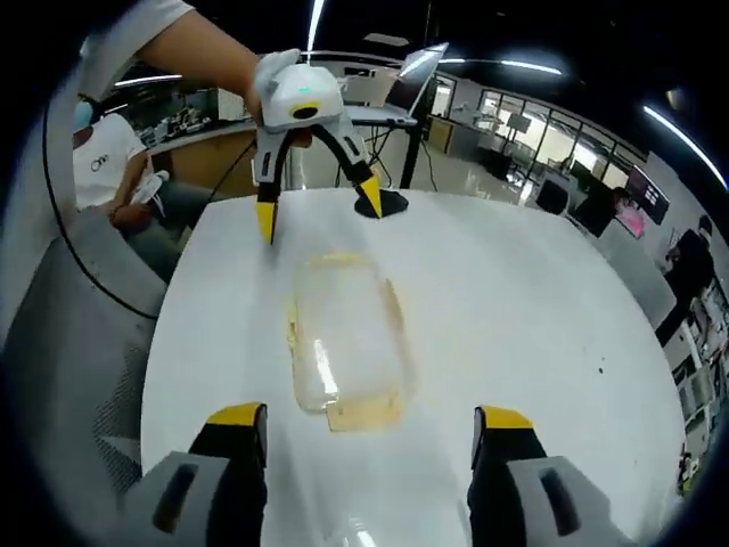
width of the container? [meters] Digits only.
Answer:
0.114
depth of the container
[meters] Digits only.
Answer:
0.235
